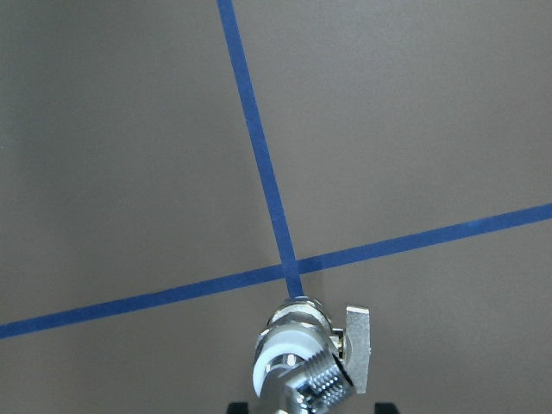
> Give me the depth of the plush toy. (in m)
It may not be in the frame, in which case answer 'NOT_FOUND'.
NOT_FOUND
> Where in the image do you see a tape crossing, and how far from the camera (in m)? It may not be in the frame, in which case answer 'NOT_FOUND'.
(288, 266), 0.274 m
> Could you work out the distance between the spot at (535, 117) and the spot at (352, 267), in m?
Around 0.157 m
